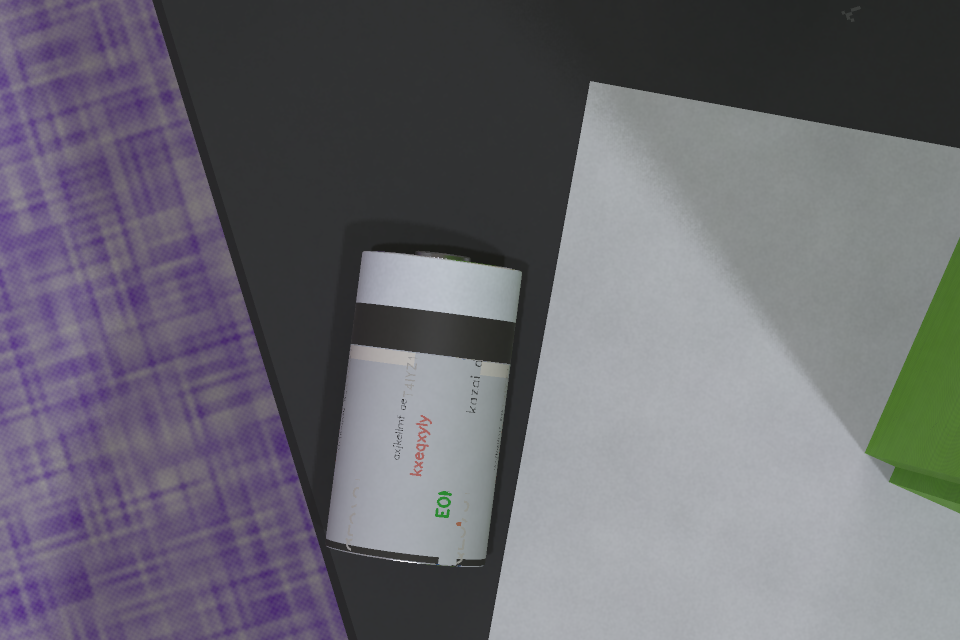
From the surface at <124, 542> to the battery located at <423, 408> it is 751 millimetres.
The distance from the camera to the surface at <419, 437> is 559 millimetres.
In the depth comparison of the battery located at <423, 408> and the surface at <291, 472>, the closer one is the battery located at <423, 408>.
